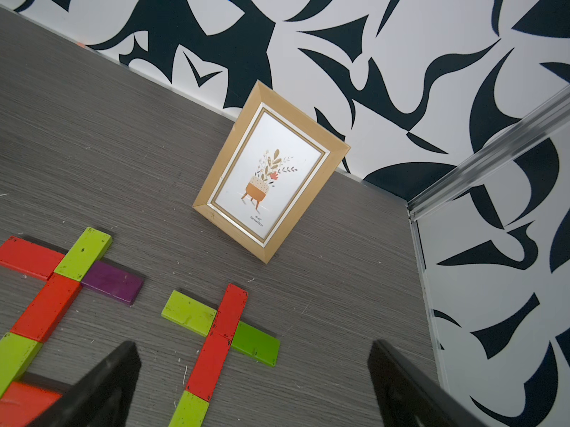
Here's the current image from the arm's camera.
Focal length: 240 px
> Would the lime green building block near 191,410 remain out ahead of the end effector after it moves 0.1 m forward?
No
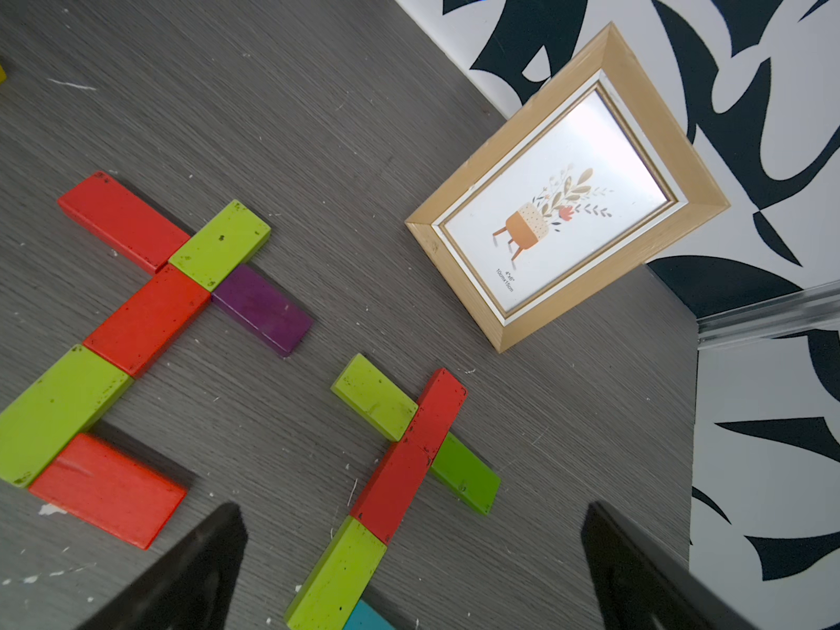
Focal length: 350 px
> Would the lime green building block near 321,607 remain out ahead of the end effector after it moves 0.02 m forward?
Yes
